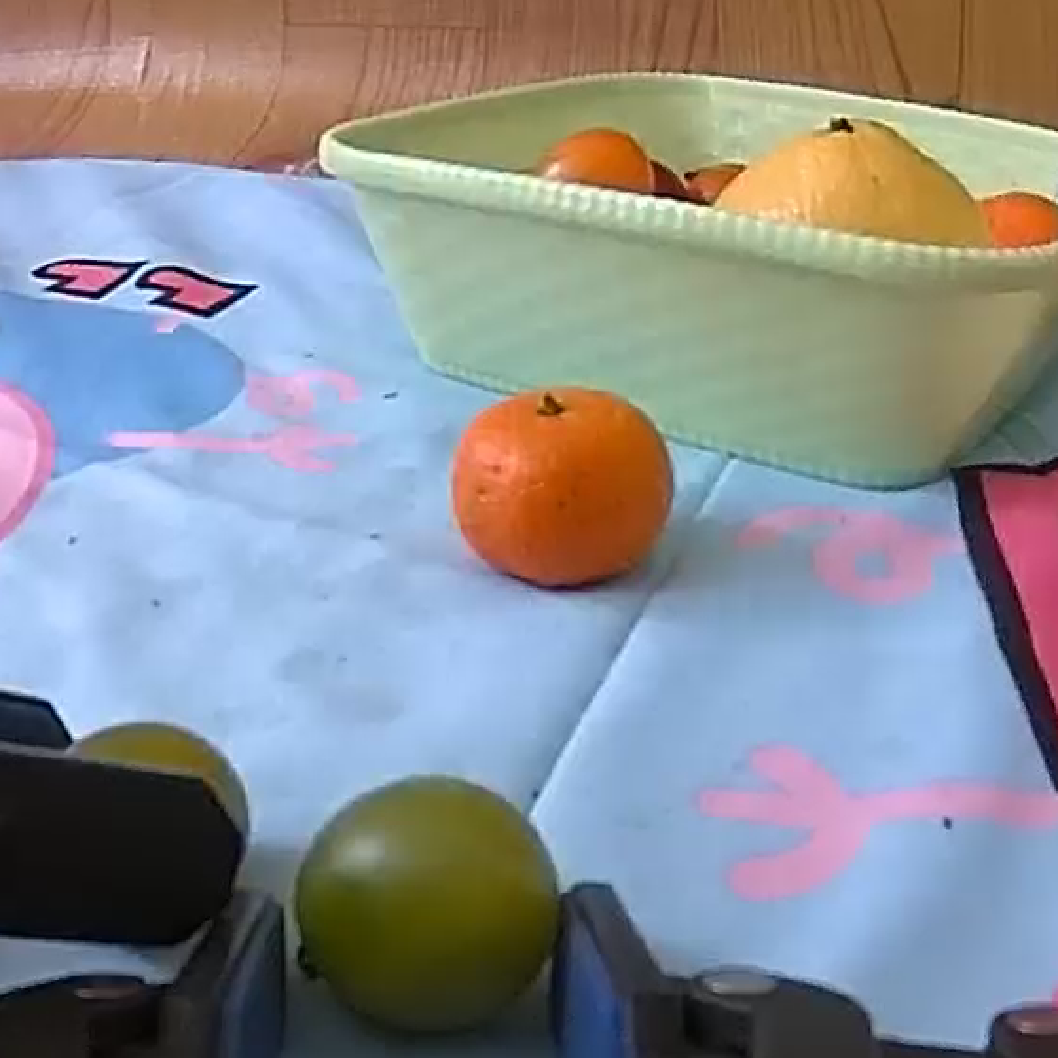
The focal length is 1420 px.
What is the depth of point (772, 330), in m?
0.26
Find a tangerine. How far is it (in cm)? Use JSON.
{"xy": [565, 484], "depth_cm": 23.4}
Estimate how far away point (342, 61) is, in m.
0.55
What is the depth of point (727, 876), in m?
0.18
